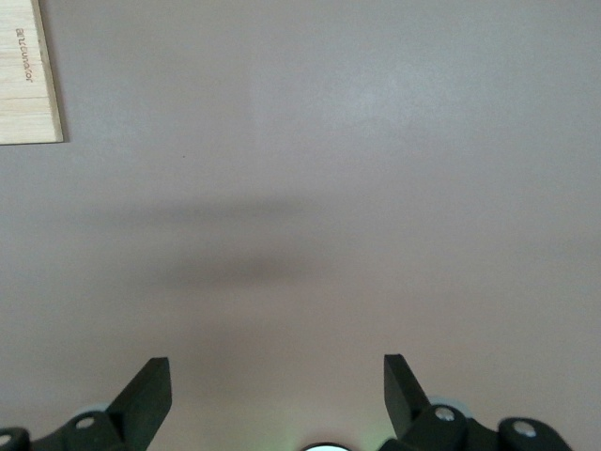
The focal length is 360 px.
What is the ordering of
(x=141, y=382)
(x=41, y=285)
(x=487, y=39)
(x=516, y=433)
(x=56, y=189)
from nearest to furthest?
(x=516, y=433) < (x=141, y=382) < (x=487, y=39) < (x=56, y=189) < (x=41, y=285)

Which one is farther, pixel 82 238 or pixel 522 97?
pixel 82 238

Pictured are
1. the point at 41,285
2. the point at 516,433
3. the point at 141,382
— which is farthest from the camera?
the point at 41,285

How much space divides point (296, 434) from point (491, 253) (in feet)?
1.52

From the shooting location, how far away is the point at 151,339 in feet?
2.06

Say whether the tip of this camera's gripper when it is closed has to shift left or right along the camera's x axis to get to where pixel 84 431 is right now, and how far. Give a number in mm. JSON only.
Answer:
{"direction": "left", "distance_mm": 49}

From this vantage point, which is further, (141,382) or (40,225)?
(40,225)

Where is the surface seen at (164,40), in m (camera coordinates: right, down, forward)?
(-0.197, -0.265, 0.513)

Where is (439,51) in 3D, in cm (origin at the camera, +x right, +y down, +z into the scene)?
(18.9, -24.2, 49.7)

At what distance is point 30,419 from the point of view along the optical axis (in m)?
0.68

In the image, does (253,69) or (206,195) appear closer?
(253,69)

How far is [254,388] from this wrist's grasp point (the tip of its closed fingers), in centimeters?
53.2

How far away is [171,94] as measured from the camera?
0.53 m

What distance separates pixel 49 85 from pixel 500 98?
0.65 m

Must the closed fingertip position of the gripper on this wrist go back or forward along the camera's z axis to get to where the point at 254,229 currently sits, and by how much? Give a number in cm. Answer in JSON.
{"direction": "forward", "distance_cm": 40.7}

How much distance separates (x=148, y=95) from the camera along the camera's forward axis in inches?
20.94

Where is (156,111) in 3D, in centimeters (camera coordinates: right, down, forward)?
(-21.8, -17.2, 53.7)

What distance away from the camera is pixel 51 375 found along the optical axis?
65.7 centimetres

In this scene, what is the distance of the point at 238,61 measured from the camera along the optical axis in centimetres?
51.5

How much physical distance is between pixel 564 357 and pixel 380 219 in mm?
387

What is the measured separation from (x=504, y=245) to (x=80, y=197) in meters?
0.67

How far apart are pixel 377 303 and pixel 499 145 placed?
0.986 feet

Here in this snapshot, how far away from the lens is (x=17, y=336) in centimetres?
64.1

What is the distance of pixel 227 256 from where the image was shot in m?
0.58

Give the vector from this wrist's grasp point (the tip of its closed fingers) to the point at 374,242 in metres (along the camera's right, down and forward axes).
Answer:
(0.122, -0.035, 0.402)

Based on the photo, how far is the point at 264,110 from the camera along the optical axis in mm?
529

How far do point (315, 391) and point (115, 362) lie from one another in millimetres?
360
